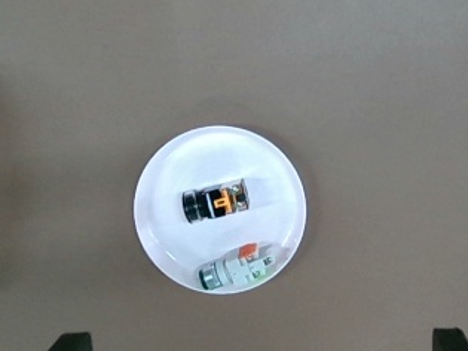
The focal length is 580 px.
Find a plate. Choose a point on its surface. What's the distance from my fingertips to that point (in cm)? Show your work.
Where the fingertips would meet: pixel (262, 341), depth ~ 16.4 cm
Plate: pixel (202, 158), depth ~ 62.2 cm
Forward = object depth - fingertip depth = 62.2 - 16.4 = 45.8 cm
Right of the fingertips ~ -9.4 cm
Down from the fingertips ~ -3.1 cm
Straight-line distance = sqrt(forward**2 + right**2 + down**2) = sqrt(45.8**2 + (-9.4)**2 + (-3.1)**2) = 46.9 cm
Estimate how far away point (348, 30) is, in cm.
61.3
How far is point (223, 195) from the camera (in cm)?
59.8
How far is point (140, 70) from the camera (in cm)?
61.6
